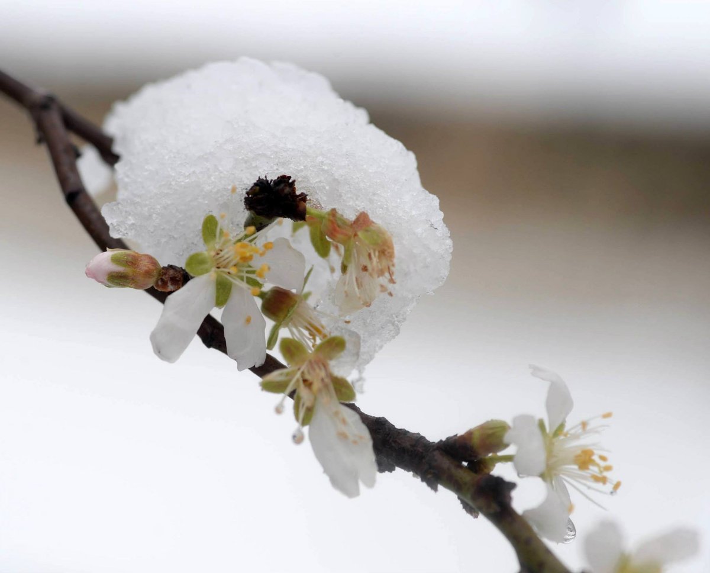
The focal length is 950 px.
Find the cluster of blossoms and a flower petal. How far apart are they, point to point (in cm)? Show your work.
Cluster of blossoms: at (284, 306), depth ≈ 13.0 cm
Flower petal: at (342, 447), depth ≈ 11.7 cm
Gap in the image plane ≈ 1.9 cm
Depth gap = 13.0 - 11.7 = 1.3 cm
Distance = sqrt(gap in the image plane^2 + depth gap^2) = sqrt(1.9^2 + 1.3^2) = 2.3 cm
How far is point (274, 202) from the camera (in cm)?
12.5
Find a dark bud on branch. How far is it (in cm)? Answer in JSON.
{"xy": [274, 201], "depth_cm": 12.5}
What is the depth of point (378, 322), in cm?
12.8
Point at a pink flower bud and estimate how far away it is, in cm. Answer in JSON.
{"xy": [123, 269], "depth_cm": 12.3}
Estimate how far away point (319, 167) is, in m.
0.131
